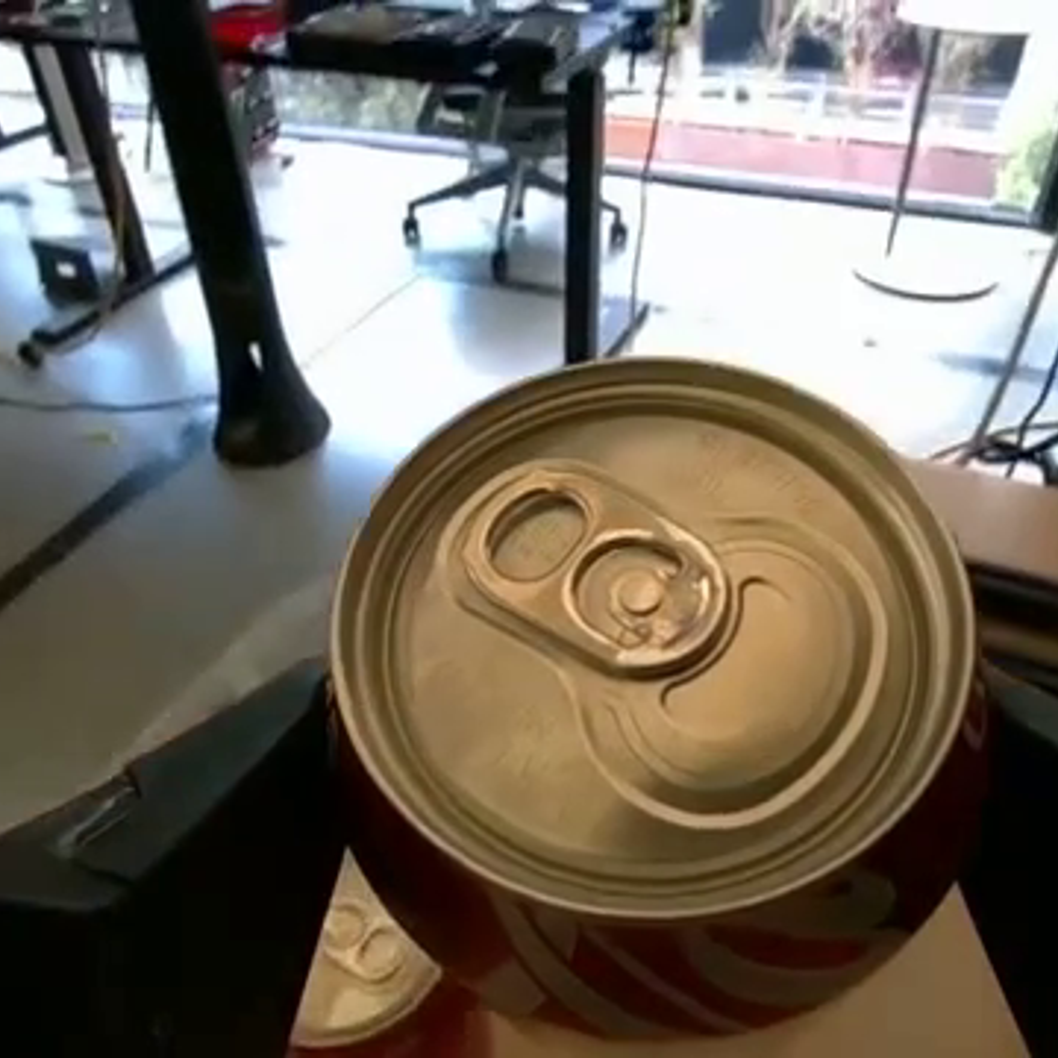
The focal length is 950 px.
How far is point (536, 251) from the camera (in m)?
2.82
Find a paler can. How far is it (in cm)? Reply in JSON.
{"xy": [665, 706], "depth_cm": 7.8}
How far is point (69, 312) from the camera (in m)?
2.66
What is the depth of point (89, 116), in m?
2.76
